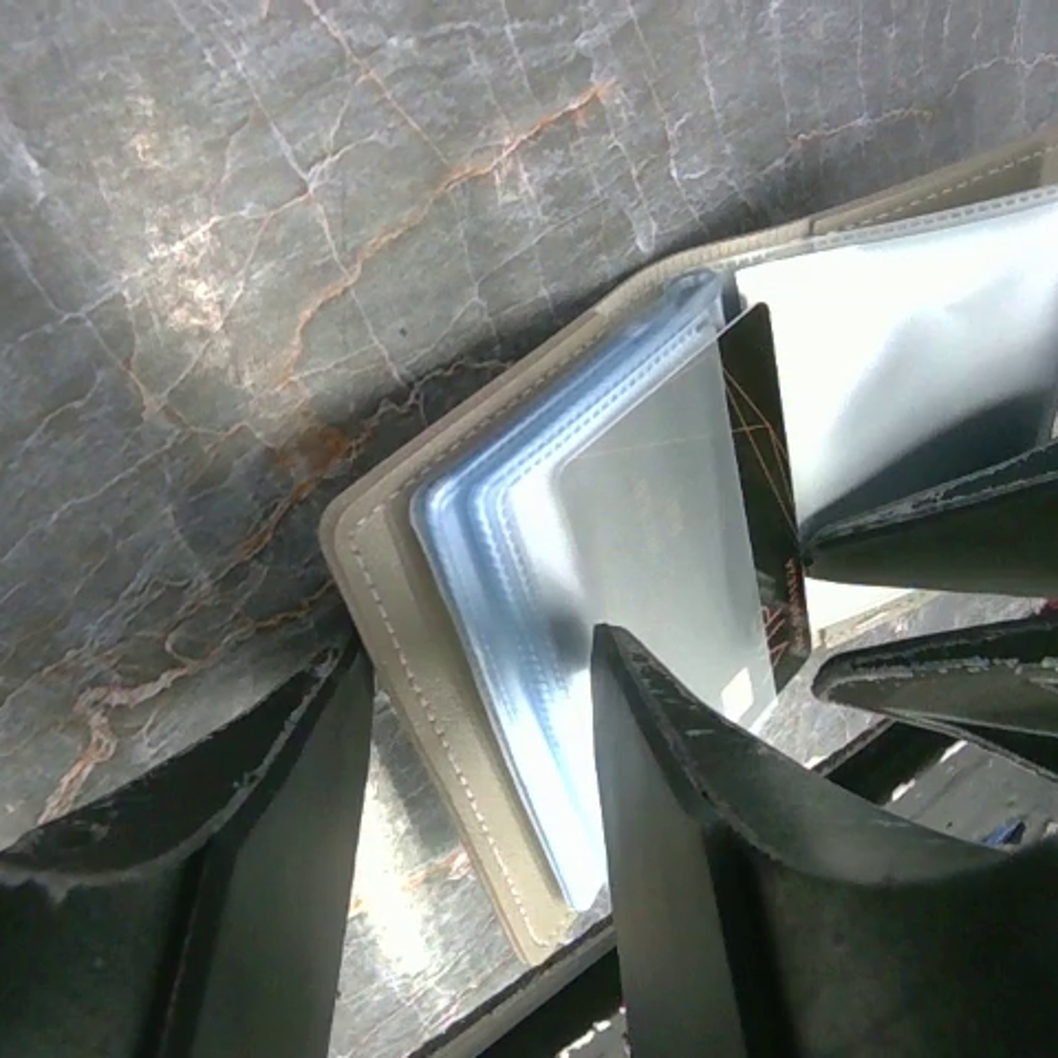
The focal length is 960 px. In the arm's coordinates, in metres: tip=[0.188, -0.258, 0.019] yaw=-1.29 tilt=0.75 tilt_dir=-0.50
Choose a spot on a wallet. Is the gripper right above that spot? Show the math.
Wallet: at (369, 538)
Spot straight below the gripper: (478, 650)
Offset right in the image ~ -0.020 m
Offset up in the image ~ 0.024 m
Image right, in the arm's axes = (cos(yaw), sin(yaw)) = (cos(-1.29), sin(-1.29)) = (0.277, -0.961)
Image up, in the arm's axes = (-sin(yaw), cos(yaw)) = (0.961, 0.277)
Move = offset right * image right + offset up * image up = -0.020 * (0.277, -0.961) + 0.024 * (0.961, 0.277) = (0.018, 0.026) m
Goal = tip + move = (0.188, -0.258) + (0.018, 0.026) = (0.206, -0.232) m
Length of the move = sqrt(0.018**2 + 0.026**2) = 0.032 m
Lined up (within 0.02 m)? 0.032 >= 0.02, so no
